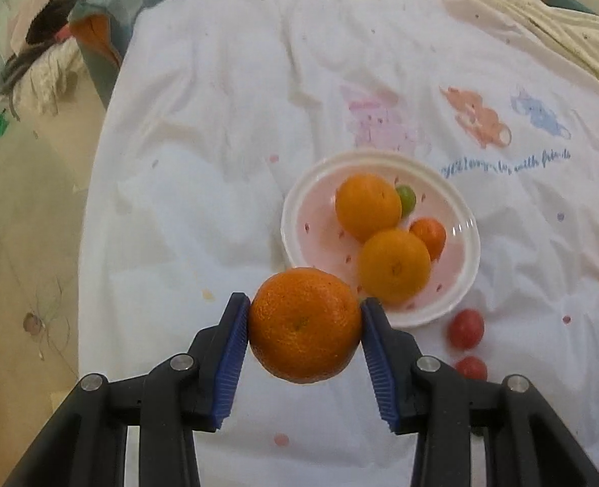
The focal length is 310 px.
- camera depth of pixel x=268, y=455: 0.190 m.
- nearer the camera, pixel x=131, y=23 or pixel x=216, y=459: Pixel x=216, y=459.
- pixel x=185, y=292 distance from viewpoint: 0.243 m.
- depth reading for pixel x=300, y=325: 0.103 m.
